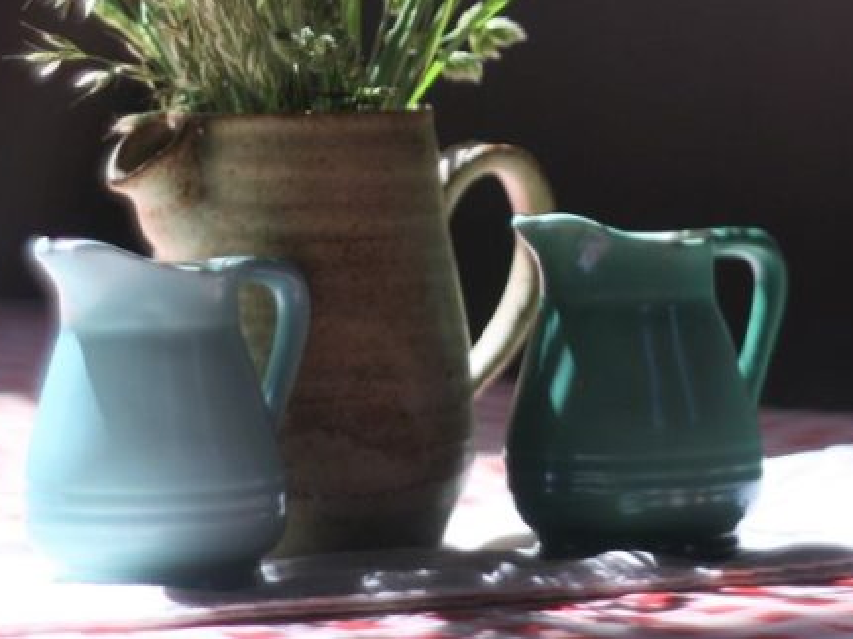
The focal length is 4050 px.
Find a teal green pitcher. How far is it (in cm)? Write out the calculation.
Pixel: (639, 388)
Opposite edges: (627, 545), (651, 234)
Apparent size = sqrt((651 - 627)**2 + (545 - 234)**2) = 312 px
True size ~ 10.0 cm
Depth = focal length * true size / apparent size = 4050 * 10.0 / 312 = 129.8 cm
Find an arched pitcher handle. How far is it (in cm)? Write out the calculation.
Pixel: (523, 266)
Opposite edges: (490, 384), (494, 144)
Apparent size = sqrt((494 - 490)**2 + (384 - 144)**2) = 240 px
True size ~ 8.2 cm
Depth = focal length * true size / apparent size = 4050 * 8.2 / 240 = 138.4 cm
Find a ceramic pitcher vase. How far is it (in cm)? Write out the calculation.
Pixel: (358, 297)
Opposite edges: (270, 116), (447, 523)
Apparent size = sqrt((447 - 270)**2 + (523 - 116)**2) = 444 px
True size ~ 14.3 cm
Depth = focal length * true size / apparent size = 4050 * 14.3 / 444 = 130.4 cm
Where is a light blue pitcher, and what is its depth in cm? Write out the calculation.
Pixel: (160, 415)
Opposite edges: (156, 580), (160, 268)
Apparent size = sqrt((160 - 156)**2 + (580 - 268)**2) = 312 px
True size ~ 9.5 cm
Depth = focal length * true size / apparent size = 4050 * 9.5 / 312 = 123.3 cm
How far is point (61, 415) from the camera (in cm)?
123.9
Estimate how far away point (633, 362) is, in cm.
129.6
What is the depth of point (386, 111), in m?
1.317
